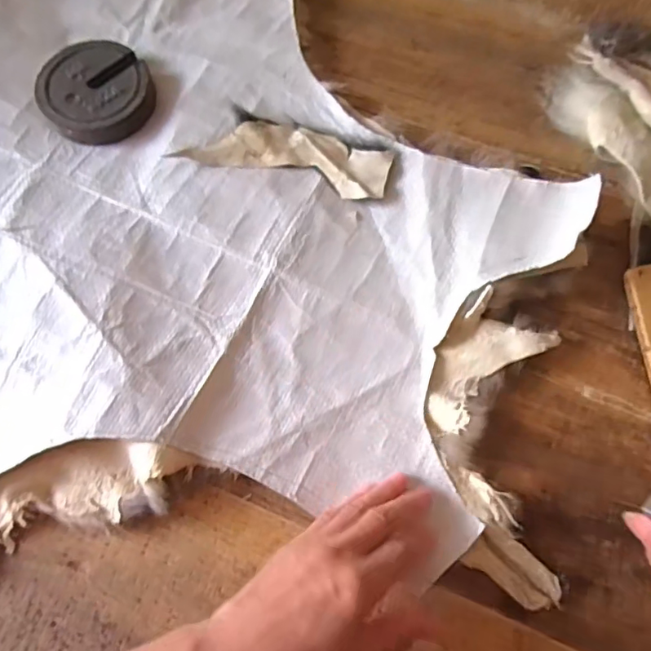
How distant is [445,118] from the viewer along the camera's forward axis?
0.482 m

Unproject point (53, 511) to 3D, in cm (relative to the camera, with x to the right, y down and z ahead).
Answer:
(-19.3, 13.2, 37.4)

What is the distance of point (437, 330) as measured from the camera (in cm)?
40.0

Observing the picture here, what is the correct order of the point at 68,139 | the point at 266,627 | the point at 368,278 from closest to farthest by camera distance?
the point at 266,627 < the point at 368,278 < the point at 68,139

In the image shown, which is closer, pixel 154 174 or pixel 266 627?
pixel 266 627

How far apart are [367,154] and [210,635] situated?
14.36 inches

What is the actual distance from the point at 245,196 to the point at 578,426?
1.058 ft

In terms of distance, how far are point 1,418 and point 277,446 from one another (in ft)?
0.651

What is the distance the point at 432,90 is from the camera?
0.494 m

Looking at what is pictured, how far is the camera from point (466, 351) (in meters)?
0.398

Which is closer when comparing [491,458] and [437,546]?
[437,546]

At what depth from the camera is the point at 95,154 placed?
0.471 metres

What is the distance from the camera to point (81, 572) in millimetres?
369

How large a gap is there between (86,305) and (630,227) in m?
0.445

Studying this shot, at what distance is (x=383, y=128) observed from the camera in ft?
1.528

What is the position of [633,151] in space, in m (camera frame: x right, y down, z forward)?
(0.252, -0.142, 0.427)

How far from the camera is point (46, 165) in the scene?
1.527 ft

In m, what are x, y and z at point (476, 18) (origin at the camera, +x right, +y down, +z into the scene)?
(0.147, -0.297, 0.521)

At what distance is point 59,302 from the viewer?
1.339 feet

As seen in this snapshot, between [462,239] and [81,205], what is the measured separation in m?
0.313

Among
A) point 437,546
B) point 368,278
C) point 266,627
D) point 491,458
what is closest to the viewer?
point 266,627

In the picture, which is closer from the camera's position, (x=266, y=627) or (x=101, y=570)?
(x=266, y=627)

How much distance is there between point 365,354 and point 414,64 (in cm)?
29.1
